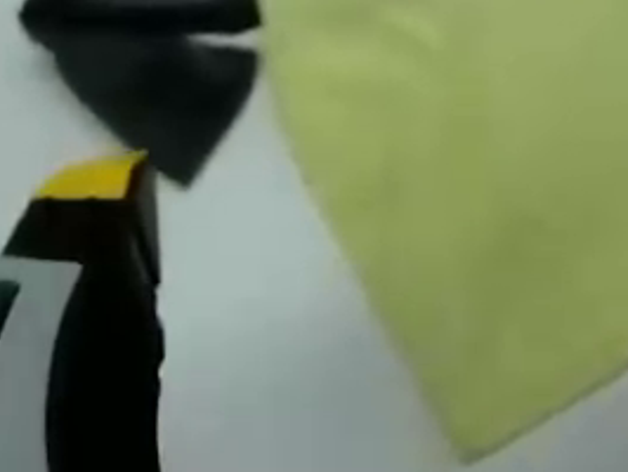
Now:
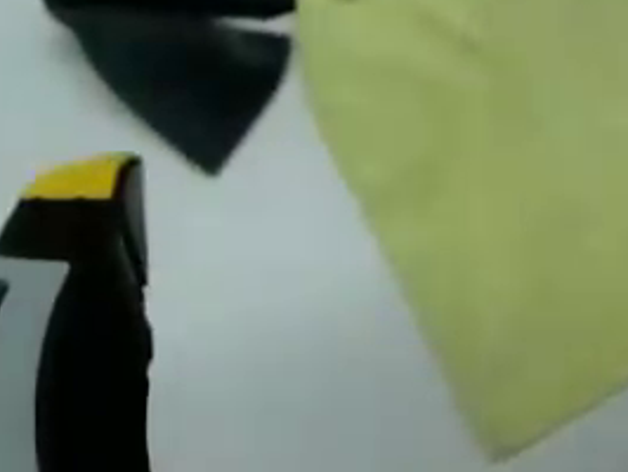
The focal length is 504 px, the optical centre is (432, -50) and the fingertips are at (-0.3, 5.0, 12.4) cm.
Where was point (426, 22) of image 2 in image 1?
[392, 32]
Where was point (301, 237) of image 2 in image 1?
[270, 246]
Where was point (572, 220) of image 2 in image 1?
[537, 226]
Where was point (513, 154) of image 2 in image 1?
[477, 162]
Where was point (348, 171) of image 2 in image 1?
[315, 181]
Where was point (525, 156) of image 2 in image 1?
[489, 164]
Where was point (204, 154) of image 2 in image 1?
[176, 168]
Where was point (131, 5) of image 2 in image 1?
[103, 25]
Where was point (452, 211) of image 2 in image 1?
[417, 219]
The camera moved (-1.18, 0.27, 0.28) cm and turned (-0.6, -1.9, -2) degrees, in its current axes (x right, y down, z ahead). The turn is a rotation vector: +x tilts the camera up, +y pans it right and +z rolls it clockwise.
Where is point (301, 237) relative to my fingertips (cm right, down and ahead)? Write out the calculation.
In image 1: (270, 246)
Lens distortion: too large to triangulate
Depth: about 17.0 cm
Right of the camera: about -5.2 cm
Down from the camera: about 11.3 cm
Offset = (right, down, depth) - fingertips = (-5.2, 11.3, 17.0) - (-0.3, 5.0, 12.4) = (-4.9, 6.3, 4.6) cm
Between the fingers? no
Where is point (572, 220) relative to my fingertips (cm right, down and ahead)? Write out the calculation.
In image 1: (537, 226)
Lens distortion: too large to triangulate
Depth: about 17.8 cm
Right of the camera: about 5.7 cm
Down from the camera: about 11.0 cm
Offset = (right, down, depth) - fingertips = (5.7, 11.0, 17.8) - (-0.3, 5.0, 12.4) = (6.0, 6.0, 5.4) cm
Between the fingers? no
